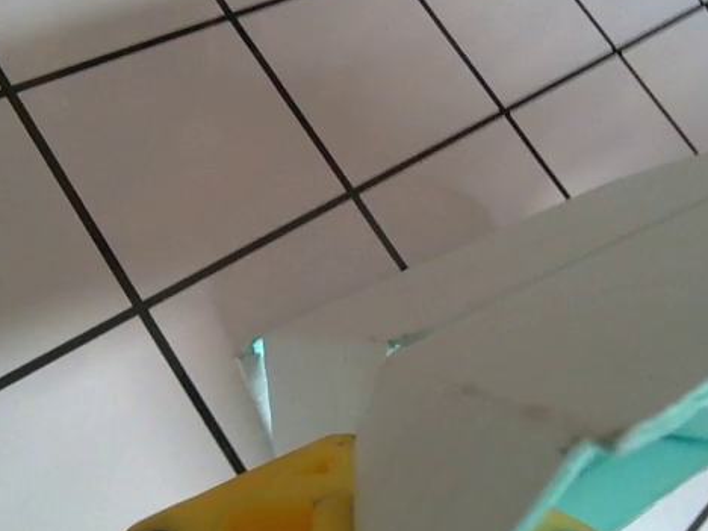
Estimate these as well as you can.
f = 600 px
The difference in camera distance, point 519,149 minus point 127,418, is 9 cm.
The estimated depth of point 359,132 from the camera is 27 cm.
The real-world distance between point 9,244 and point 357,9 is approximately 19 cm.
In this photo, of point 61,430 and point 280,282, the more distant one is point 280,282.
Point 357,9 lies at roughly 29 cm from the camera.
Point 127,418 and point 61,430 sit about 2 cm from each other.
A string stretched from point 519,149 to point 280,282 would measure 14 cm.
